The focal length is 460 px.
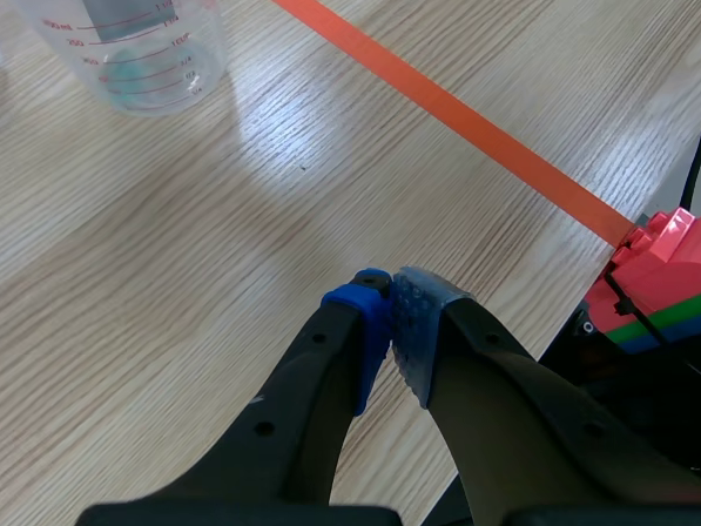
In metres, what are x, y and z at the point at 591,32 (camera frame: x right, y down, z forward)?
(0.155, -0.149, 0.294)

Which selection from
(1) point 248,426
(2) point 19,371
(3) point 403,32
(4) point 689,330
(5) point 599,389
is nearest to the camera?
(1) point 248,426

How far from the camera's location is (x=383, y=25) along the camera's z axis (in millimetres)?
284

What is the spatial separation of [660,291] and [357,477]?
6.47 inches

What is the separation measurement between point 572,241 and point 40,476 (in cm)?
25.7

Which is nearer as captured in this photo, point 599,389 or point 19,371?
point 19,371

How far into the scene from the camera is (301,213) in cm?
22.9

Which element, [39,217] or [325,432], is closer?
[325,432]

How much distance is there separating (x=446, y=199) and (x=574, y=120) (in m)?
0.098

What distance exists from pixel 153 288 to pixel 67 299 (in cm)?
3.7

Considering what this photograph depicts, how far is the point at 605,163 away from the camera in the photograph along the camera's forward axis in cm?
25.4

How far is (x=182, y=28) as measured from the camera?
0.203 metres

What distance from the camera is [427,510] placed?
7.09 inches

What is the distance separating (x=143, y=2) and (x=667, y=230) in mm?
243

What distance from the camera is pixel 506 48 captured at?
0.931 feet

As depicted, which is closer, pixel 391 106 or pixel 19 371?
pixel 19 371

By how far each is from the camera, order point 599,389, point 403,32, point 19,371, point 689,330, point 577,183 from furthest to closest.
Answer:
point 599,389 > point 403,32 > point 577,183 > point 689,330 > point 19,371

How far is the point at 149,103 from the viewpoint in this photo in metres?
0.232

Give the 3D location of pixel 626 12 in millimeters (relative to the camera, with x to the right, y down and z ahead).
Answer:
(184, -167, 304)

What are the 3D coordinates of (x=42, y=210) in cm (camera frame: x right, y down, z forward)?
(-14.7, -2.5, 22.0)

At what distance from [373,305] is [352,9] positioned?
0.248 m

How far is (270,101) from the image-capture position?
255 millimetres

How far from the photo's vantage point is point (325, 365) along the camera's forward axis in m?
0.080
